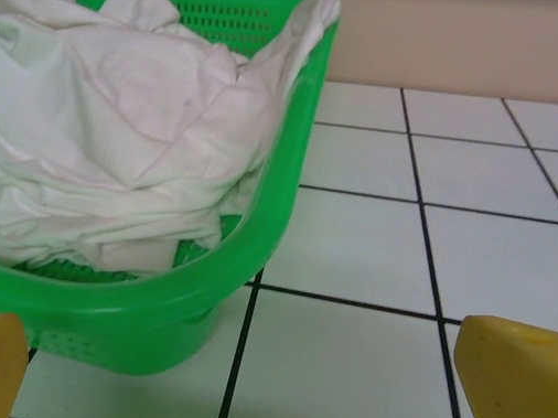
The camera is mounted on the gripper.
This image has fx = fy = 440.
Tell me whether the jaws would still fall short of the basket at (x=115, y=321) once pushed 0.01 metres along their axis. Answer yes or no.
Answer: yes
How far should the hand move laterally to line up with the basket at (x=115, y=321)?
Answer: left by 3.4 centimetres
